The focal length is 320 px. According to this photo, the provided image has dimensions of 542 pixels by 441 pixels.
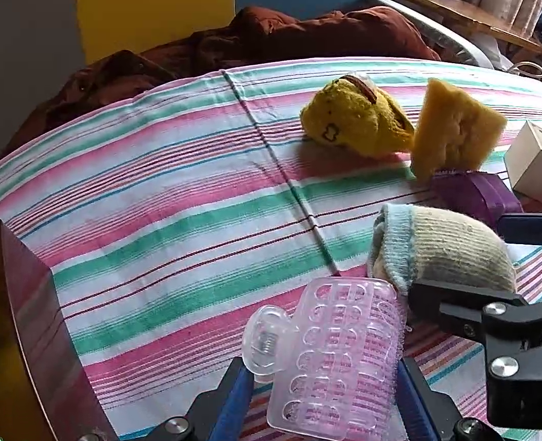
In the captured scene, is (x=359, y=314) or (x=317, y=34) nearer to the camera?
(x=359, y=314)

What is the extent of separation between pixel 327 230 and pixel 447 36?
0.63m

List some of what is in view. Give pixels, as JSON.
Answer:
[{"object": "clear clip", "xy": [339, 363]}]

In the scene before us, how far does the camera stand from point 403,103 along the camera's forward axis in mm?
282

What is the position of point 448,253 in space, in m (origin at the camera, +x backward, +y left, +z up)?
(-0.123, -0.079, -0.013)

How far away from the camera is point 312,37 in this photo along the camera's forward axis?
0.45 metres

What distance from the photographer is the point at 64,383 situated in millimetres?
122

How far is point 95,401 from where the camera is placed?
11.9cm

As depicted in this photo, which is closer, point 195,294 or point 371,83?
point 195,294

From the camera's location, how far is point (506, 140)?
266 mm

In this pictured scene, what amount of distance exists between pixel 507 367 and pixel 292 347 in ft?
0.27

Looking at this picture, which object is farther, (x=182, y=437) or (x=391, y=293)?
(x=391, y=293)

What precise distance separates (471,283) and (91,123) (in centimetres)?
33.4

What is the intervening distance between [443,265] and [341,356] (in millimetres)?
62

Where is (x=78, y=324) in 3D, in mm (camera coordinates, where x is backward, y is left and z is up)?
(-144, 110, -51)

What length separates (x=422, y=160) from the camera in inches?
7.98

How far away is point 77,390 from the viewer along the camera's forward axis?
0.12m

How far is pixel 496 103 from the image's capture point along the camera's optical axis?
324 mm
